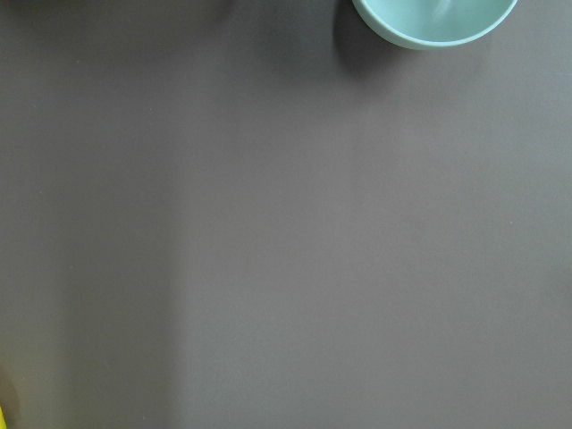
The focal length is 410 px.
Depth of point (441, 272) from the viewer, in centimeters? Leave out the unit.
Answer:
35.8
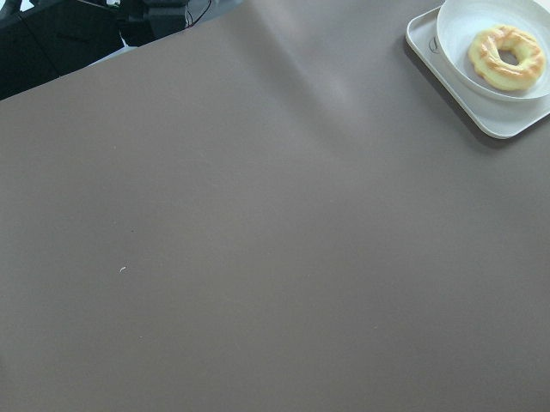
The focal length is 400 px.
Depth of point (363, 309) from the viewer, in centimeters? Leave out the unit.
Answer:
44.7
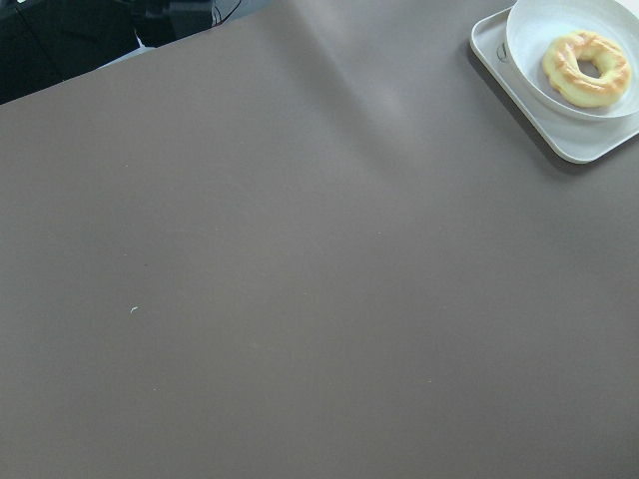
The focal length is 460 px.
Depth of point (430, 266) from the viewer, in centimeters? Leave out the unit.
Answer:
47.8
